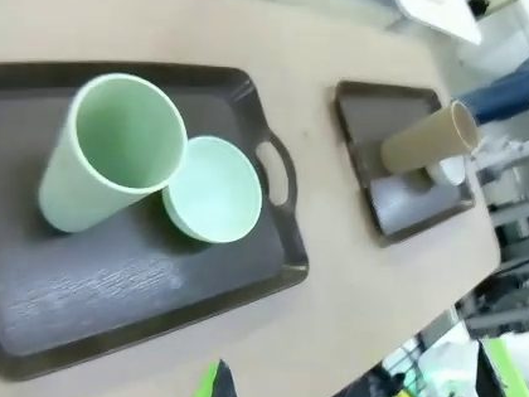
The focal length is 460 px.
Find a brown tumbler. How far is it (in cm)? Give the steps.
Pixel: (425, 141)
Edge pixels: (385, 166), (474, 121)
Size in the image = sqrt((474 - 385)^2 + (166 - 121)^2) = 100 px
True size ≈ 17.4 cm
Depth = focal length * true size / size in the image = 460 * 17.4 / 100 = 80.0 cm
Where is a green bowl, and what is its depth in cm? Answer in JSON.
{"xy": [213, 189], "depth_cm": 46.9}
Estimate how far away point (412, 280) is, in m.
0.775
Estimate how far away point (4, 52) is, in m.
0.366
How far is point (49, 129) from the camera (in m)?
0.389
